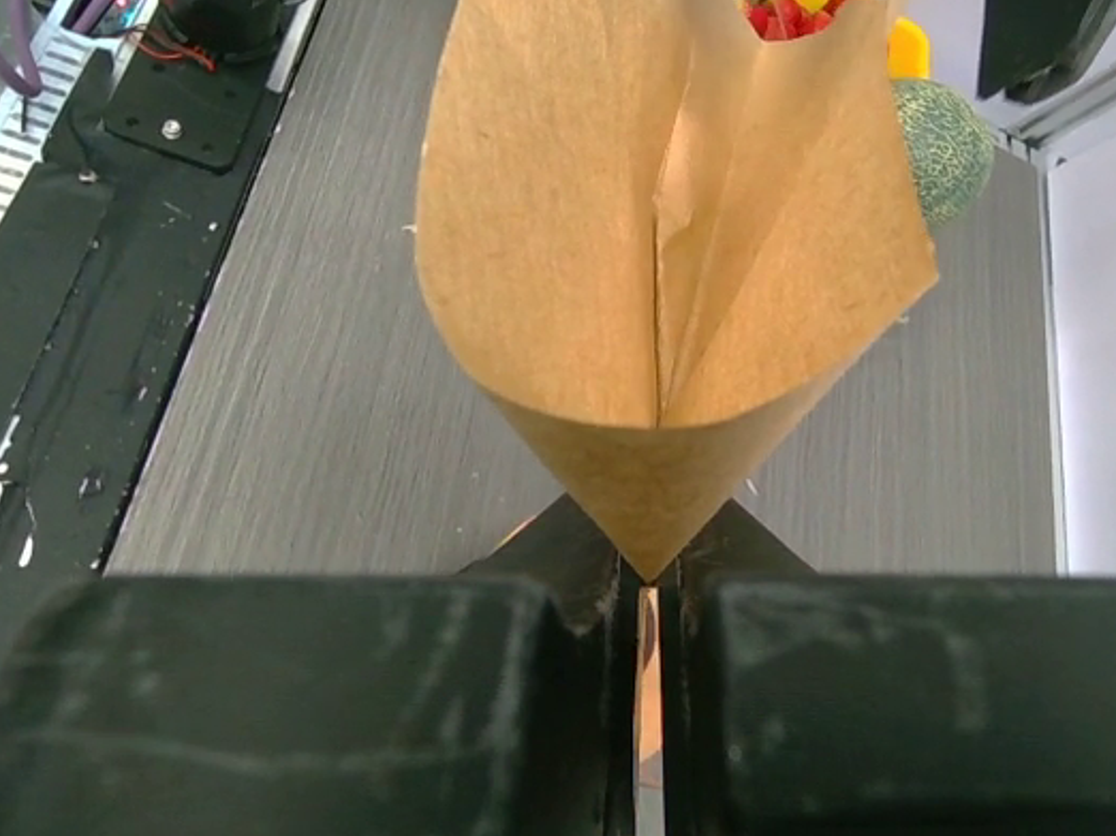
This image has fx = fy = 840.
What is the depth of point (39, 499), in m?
0.41
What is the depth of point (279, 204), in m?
0.52
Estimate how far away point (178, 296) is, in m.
0.47
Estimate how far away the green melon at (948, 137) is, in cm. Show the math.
Actual size ≈ 9.6 cm
Opposite edges: (936, 81), (964, 211)
Apparent size = sqrt((964 - 936)^2 + (211 - 81)^2) = 133 px
Distance = focal length * actual size / apparent size = 840 * 9.6 / 133 = 60.6 cm
